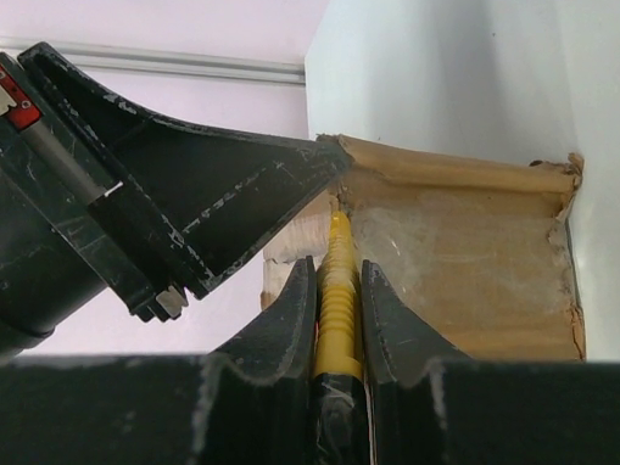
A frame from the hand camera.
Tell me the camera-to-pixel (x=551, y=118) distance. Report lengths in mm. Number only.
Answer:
256
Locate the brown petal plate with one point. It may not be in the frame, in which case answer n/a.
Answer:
n/a
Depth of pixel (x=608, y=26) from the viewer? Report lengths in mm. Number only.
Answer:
217
